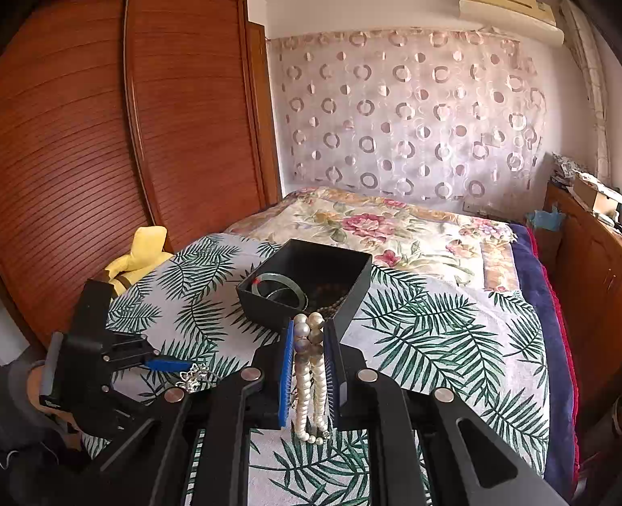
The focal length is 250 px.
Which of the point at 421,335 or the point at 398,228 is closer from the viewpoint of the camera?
the point at 421,335

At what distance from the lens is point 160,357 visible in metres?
0.220

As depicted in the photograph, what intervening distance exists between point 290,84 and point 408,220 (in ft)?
5.567

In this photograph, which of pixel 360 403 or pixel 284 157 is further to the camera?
pixel 284 157

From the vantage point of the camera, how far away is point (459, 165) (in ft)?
5.335

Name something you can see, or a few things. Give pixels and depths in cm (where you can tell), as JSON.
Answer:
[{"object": "green bangle", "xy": [278, 286]}, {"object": "box", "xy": [306, 280], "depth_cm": 36.4}, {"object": "wooden wardrobe", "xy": [88, 154]}, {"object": "yellow soft toy", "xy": [144, 251], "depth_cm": 62.6}, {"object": "floral blanket", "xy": [391, 231], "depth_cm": 110.1}, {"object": "pearl necklace", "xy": [310, 381]}]

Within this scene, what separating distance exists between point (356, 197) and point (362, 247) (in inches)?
22.61

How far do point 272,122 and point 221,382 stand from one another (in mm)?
2469

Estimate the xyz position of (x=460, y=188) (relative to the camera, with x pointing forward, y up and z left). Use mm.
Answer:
(1714, 536, -1209)

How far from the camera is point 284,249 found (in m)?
0.360

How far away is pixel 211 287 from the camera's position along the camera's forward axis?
15.23 inches

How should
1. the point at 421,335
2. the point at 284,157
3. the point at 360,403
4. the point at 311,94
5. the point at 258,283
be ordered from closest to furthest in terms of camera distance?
the point at 360,403, the point at 421,335, the point at 258,283, the point at 311,94, the point at 284,157

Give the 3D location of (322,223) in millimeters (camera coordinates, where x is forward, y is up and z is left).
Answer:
(1208, 143, -54)

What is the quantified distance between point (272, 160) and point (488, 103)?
1.974 meters

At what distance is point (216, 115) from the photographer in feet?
3.385

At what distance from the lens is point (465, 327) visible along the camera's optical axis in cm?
26.1

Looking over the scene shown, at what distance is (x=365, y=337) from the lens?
0.902 ft

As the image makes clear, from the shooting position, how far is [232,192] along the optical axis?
49.66 inches
